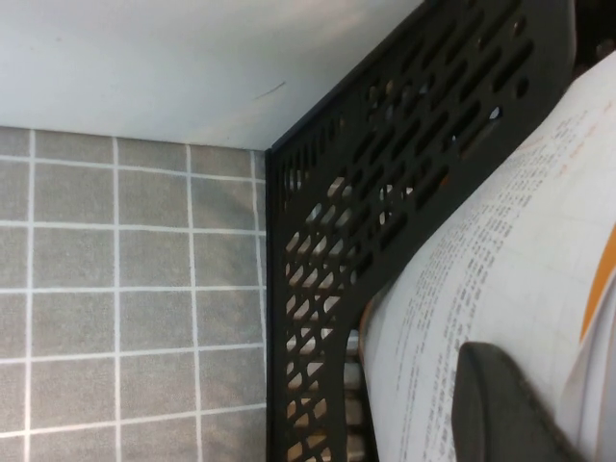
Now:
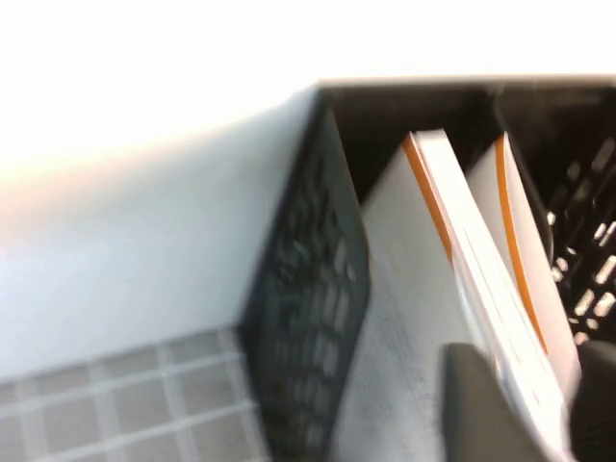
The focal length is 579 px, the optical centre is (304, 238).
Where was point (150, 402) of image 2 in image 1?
[164, 213]
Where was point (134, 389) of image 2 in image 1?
[150, 194]
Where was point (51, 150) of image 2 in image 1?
out of view
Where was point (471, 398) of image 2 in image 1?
on the gripper
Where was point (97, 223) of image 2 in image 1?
out of view
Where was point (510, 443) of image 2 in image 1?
on the gripper
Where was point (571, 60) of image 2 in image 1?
out of view
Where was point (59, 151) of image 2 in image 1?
out of view
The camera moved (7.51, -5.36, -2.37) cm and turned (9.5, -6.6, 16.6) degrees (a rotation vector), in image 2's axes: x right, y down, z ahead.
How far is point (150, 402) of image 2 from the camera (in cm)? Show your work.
Same point in image 1: (164, 213)
Lens distortion: small
Without the rotation = (164, 213) rotated by (-9.5, 6.6, -16.6) degrees = (244, 339)
Disparity in x = 244 - 150 = 94 px
Pixels from centre = 244 - 304 = -60 px
Depth = (focal length * move right - pixels from centre * move ahead) / disparity = (579 * 7.51 - (-60) * (-2.37)) / 94 = (4348.29 - 142.2) / 94 = 4206.09 / 94 = 44.7 cm
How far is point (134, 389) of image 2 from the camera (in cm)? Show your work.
Same point in image 1: (150, 194)
Lens distortion: small
Without the rotation = (150, 194) rotated by (-9.5, 6.6, -16.6) degrees = (226, 325)
Disparity in x = 226 - 134 = 92 px
Pixels from centre = 226 - 304 = -78 px
Depth = (focal length * move right - pixels from centre * move ahead) / disparity = (579 * 7.51 - (-78) * (-2.37)) / 92 = (4348.29 - 184.86) / 92 = 4163.43 / 92 = 45.3 cm
